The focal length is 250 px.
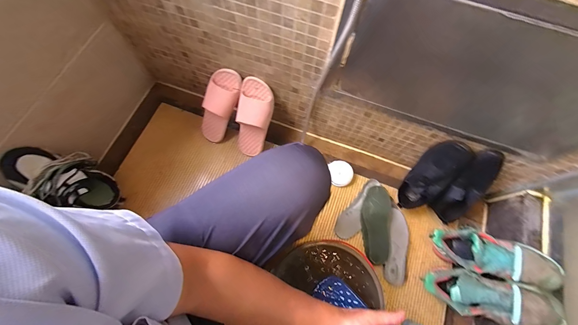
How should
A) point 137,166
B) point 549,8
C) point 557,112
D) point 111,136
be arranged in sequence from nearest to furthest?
point 549,8
point 557,112
point 137,166
point 111,136

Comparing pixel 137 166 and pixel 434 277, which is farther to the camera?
pixel 137 166

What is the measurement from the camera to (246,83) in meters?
0.764

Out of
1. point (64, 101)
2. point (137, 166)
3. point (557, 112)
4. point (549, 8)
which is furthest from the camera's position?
point (137, 166)

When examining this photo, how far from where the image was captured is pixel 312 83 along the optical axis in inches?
27.03

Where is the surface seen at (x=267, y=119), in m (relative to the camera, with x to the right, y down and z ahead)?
(-0.070, -0.137, 0.803)

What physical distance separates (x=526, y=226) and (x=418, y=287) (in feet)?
1.130

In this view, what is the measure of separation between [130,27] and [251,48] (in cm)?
42.0

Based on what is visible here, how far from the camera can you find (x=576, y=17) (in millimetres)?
354

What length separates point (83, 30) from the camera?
0.701 m

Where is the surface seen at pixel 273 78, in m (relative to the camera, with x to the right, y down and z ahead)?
(-0.046, -0.247, 0.733)

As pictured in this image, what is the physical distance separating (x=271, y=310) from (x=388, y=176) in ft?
2.268

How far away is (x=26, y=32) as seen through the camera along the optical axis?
595mm

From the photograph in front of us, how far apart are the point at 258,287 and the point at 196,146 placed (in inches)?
26.42

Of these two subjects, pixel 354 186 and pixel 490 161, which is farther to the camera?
pixel 354 186

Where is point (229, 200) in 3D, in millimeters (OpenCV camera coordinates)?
(-86, 56, 365)

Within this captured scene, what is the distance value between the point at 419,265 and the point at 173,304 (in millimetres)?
766

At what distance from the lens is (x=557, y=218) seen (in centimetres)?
73.1

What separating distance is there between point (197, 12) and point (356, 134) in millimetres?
577

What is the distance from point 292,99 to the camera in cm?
79.8

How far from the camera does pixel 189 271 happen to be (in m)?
0.326

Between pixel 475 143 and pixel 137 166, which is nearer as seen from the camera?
pixel 475 143

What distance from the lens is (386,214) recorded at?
0.803 metres
